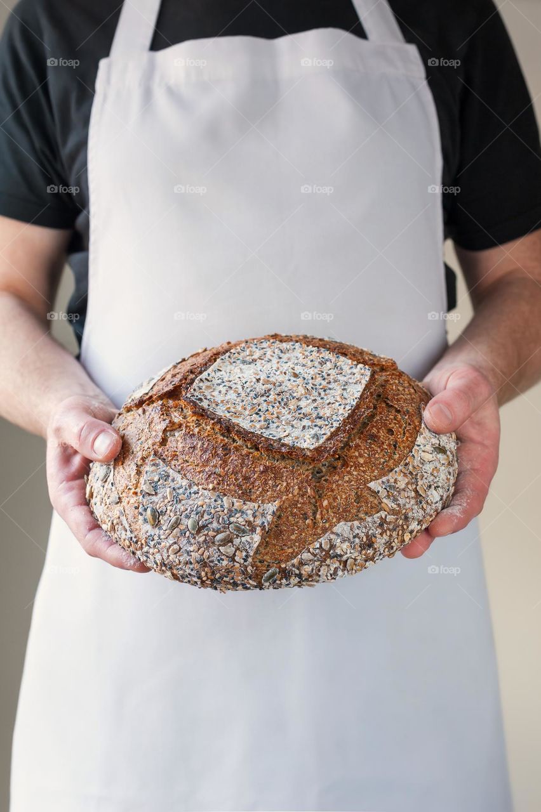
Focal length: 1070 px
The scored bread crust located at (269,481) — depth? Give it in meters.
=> 0.757 meters
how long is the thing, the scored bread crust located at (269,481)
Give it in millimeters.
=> 265 millimeters
